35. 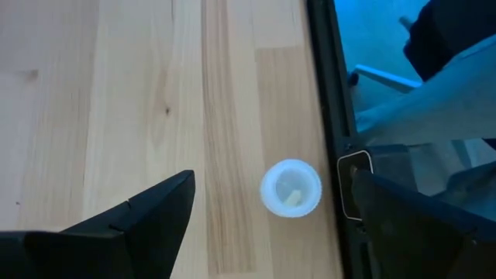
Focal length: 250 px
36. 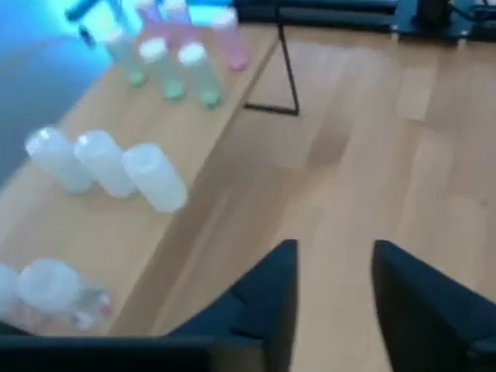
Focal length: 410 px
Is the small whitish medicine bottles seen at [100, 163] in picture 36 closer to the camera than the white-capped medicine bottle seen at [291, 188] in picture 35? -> no
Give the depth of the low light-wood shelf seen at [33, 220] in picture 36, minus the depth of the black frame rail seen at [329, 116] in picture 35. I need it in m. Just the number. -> 0.163
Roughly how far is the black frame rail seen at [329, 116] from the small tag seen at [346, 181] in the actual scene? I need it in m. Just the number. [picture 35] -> 0.062
